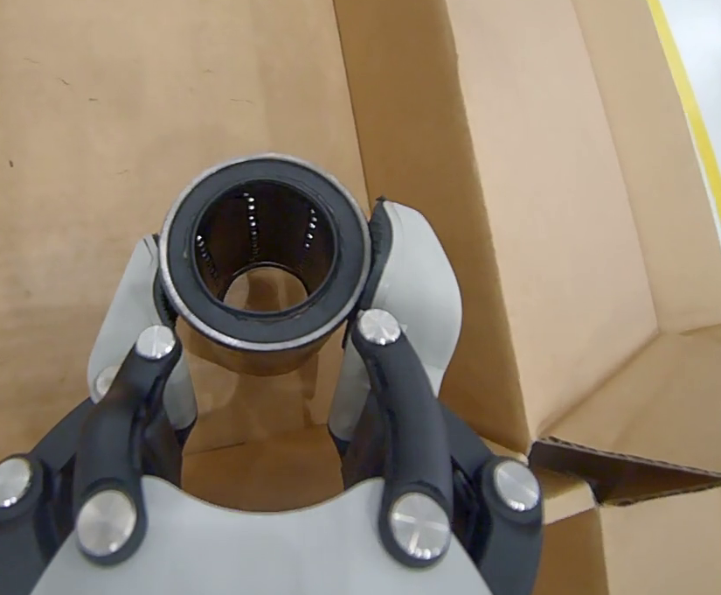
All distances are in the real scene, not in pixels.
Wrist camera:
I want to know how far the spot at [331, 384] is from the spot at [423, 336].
0.097 meters.
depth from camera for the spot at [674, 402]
0.181 meters.
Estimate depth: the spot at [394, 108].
0.173 meters.
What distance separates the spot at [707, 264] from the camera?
0.301 meters.
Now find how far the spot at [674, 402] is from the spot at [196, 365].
0.187 meters.
